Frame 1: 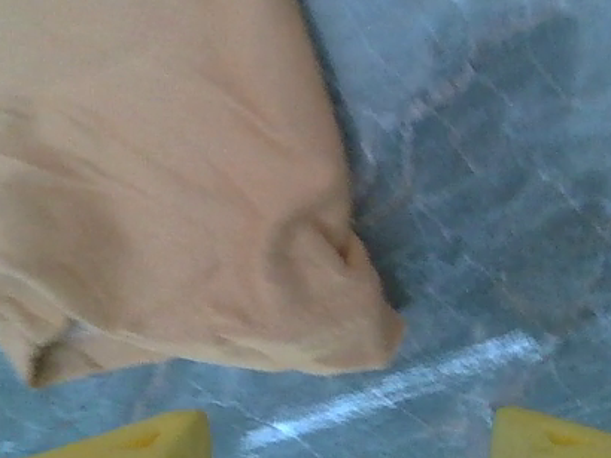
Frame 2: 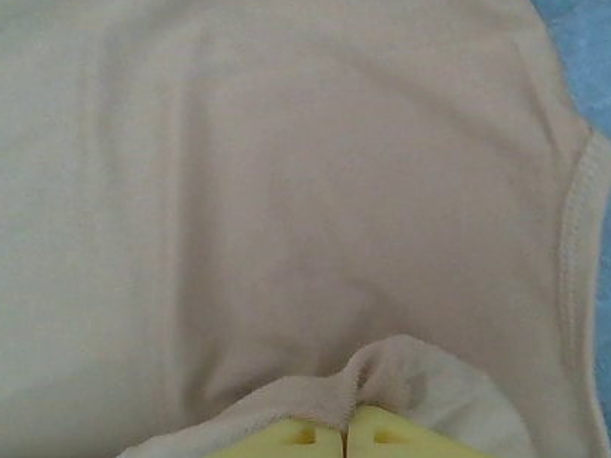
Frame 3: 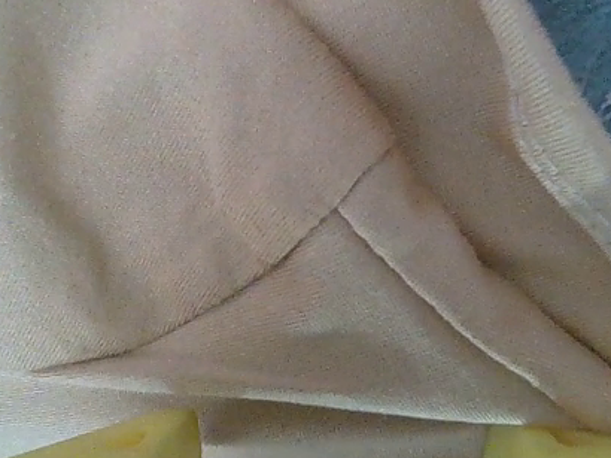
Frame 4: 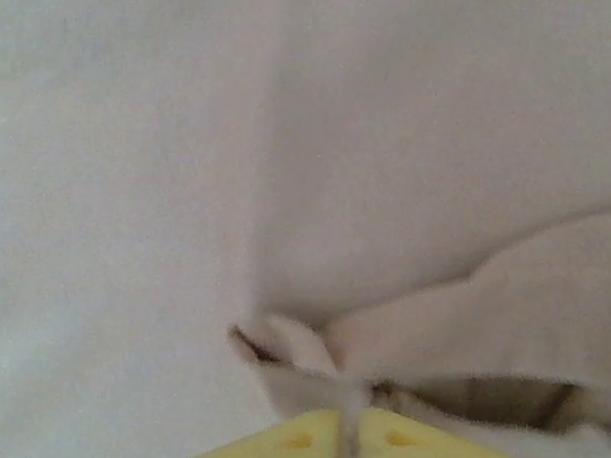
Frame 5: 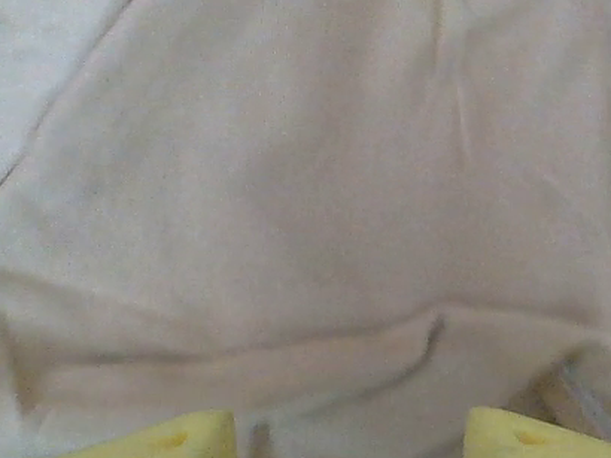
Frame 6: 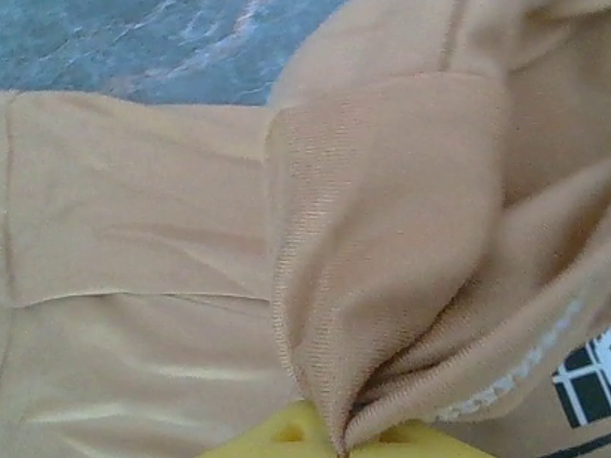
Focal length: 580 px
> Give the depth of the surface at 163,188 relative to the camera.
29.8cm.
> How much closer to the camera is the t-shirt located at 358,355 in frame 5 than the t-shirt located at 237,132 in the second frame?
8.5cm.
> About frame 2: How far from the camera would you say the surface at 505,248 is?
19.9cm.
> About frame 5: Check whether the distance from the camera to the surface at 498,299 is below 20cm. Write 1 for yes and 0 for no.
1
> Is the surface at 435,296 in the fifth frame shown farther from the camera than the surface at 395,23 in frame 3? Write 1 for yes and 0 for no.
1
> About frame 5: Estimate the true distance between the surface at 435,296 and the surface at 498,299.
1.4cm.
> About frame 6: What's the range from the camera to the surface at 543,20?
13.4cm.
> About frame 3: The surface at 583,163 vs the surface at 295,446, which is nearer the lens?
The surface at 583,163.
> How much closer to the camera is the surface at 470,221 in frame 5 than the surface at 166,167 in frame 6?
17.4cm.
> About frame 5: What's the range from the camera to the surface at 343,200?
12.8cm.
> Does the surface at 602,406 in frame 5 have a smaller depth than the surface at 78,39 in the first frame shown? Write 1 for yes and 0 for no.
1
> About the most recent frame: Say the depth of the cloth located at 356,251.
9.2cm.
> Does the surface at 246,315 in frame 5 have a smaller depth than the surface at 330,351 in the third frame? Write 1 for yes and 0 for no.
0
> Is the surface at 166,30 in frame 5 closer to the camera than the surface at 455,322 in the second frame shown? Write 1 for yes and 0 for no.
1
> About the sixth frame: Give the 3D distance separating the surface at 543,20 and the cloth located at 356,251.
8.4cm.
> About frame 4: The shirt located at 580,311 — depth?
10.3cm.
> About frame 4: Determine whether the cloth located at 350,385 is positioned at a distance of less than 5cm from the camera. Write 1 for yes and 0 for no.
0
